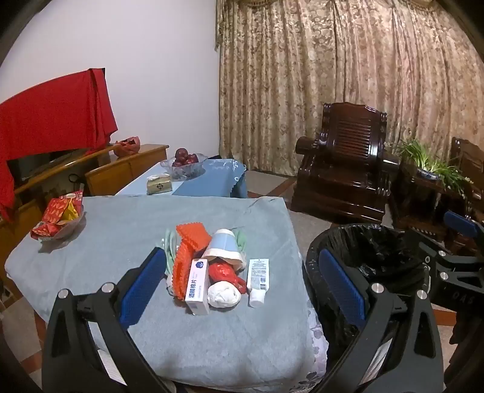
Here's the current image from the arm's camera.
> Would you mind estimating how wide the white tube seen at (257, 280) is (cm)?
4.8 cm
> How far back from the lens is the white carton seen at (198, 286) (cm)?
30.3 cm
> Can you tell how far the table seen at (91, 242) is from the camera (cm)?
46.7 cm
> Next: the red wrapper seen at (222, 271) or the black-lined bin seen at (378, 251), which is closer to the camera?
the red wrapper
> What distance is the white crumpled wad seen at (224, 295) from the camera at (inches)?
11.6 in
